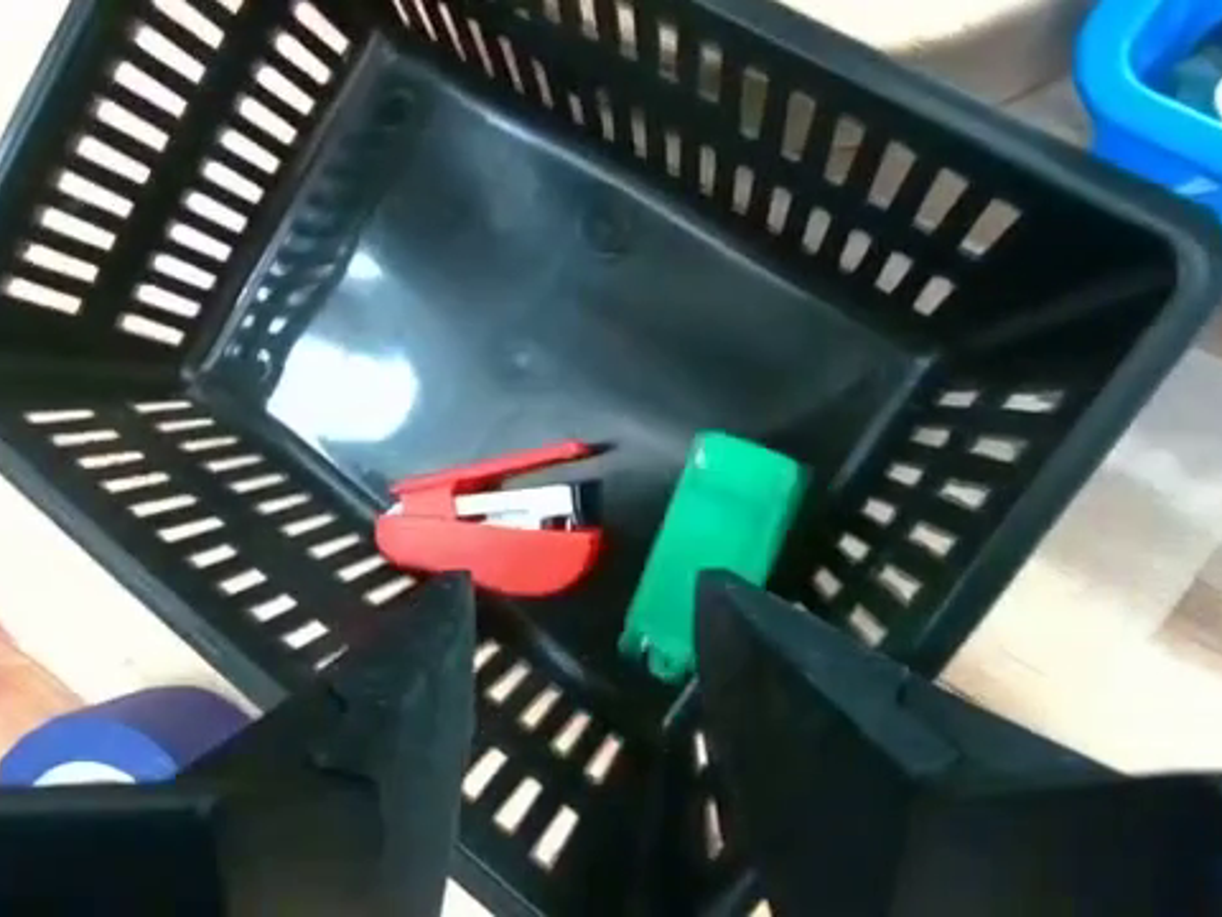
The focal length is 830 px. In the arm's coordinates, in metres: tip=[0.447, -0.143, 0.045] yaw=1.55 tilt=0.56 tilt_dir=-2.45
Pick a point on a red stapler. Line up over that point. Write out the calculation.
Red stapler: pixel (515, 536)
Where the gripper would land: (644, 584)
Error right in the image: about -0.021 m
Error up in the image: about 0.007 m
Image right, in the arm's axes = (cos(yaw), sin(yaw)) = (cos(1.55), sin(1.55)) = (0.021, 1.000)
Image up, in the arm's axes = (-sin(yaw), cos(yaw)) = (-1.000, 0.021)
Move = error right * image right + error up * image up = -0.021 * (0.021, 1.000) + 0.007 * (-1.000, 0.021) = (-0.007, -0.021) m
Target = tip + move = (0.447, -0.143) + (-0.007, -0.021) = (0.440, -0.164) m
Length of the move = sqrt((-0.007)^2 + (-0.021)^2) = 0.022 m
Lined up already (within 0.02 m)? 0.022 >= 0.02, so no
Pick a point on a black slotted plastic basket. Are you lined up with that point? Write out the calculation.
Black slotted plastic basket: pixel (380, 240)
Where the gripper would land: (644, 584)
Error right in the image: about -0.055 m
Error up in the image: about 0.065 m
Image right, in the arm's axes = (cos(yaw), sin(yaw)) = (cos(1.55), sin(1.55)) = (0.021, 1.000)
Image up, in the arm's axes = (-sin(yaw), cos(yaw)) = (-1.000, 0.021)
Move = error right * image right + error up * image up = -0.055 * (0.021, 1.000) + 0.065 * (-1.000, 0.021) = (-0.066, -0.054) m
Target = tip + move = (0.447, -0.143) + (-0.066, -0.054) = (0.381, -0.197) m
Length of the move = sqrt((-0.066)^2 + (-0.054)^2) = 0.085 m
Lined up (within 0.02 m)? 0.085 >= 0.02, so no
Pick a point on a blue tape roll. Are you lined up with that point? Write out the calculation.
Blue tape roll: pixel (131, 739)
Where the gripper would land: (644, 584)
Error right in the image: about -0.099 m
Error up in the image: about -0.034 m
Image right, in the arm's axes = (cos(yaw), sin(yaw)) = (cos(1.55), sin(1.55)) = (0.021, 1.000)
Image up, in the arm's axes = (-sin(yaw), cos(yaw)) = (-1.000, 0.021)
Move = error right * image right + error up * image up = -0.099 * (0.021, 1.000) + (-0.034) * (-1.000, 0.021) = (0.032, -0.100) m
Target = tip + move = (0.447, -0.143) + (0.032, -0.100) = (0.479, -0.243) m
Length of the move = sqrt(0.032^2 + (-0.100)^2) = 0.105 m
Lined up (within 0.02 m)? 0.105 >= 0.02, so no
